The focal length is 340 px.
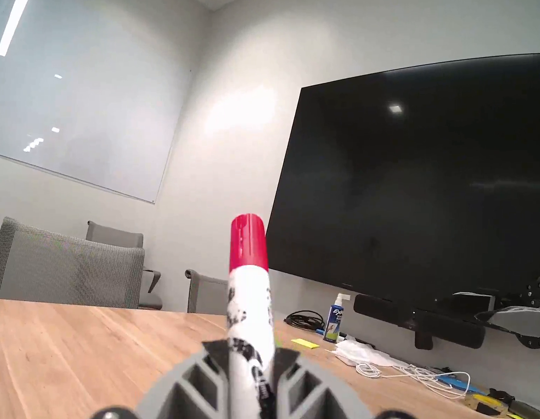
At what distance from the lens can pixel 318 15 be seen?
6.944ft

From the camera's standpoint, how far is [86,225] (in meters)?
2.406

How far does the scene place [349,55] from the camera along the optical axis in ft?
6.102

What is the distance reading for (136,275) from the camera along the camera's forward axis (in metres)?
1.094

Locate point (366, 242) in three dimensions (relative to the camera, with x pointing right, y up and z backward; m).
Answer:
(0.385, -0.121, -1.344)

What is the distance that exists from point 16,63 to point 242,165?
1631 mm

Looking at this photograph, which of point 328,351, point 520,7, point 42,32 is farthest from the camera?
point 42,32

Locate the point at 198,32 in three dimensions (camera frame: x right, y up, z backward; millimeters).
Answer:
(-611, 1554, -3009)

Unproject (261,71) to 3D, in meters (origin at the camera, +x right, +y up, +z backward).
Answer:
(-0.048, 0.915, -2.324)

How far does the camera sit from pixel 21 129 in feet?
6.821

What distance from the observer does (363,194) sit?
141.3cm

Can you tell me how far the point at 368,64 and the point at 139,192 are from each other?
6.203 feet

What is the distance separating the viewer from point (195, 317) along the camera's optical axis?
105.5 cm

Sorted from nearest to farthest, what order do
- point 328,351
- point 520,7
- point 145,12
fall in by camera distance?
point 328,351 → point 520,7 → point 145,12

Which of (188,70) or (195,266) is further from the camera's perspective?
(188,70)

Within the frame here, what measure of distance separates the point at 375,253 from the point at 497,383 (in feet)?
2.025

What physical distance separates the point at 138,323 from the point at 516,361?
3.892ft

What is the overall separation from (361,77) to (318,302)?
3.427 ft

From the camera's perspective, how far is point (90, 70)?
2384 millimetres

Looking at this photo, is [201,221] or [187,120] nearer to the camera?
[201,221]

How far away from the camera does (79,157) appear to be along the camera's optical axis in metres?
2.360

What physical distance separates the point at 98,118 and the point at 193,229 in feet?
3.546
